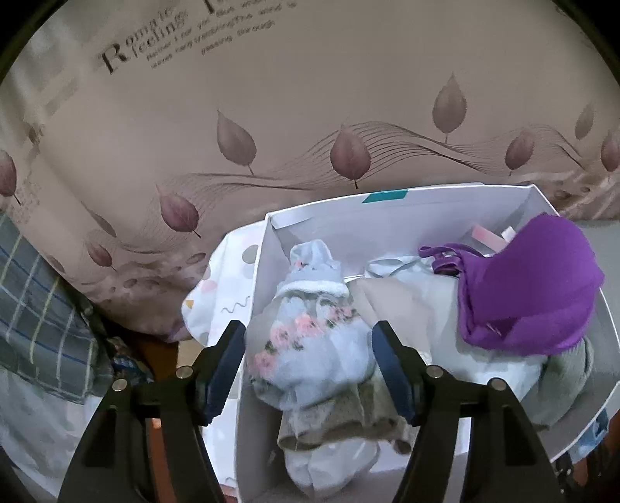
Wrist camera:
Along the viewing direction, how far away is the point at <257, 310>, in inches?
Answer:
It's roughly 6.4 in from the lens.
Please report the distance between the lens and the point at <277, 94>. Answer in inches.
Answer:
8.1 in.
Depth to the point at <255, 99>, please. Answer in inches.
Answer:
I'd say 8.3 in.
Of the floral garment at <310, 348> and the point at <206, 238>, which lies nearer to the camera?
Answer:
It looks like the floral garment at <310, 348> is nearer.
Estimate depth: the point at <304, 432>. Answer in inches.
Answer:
Roughly 3.8 in.
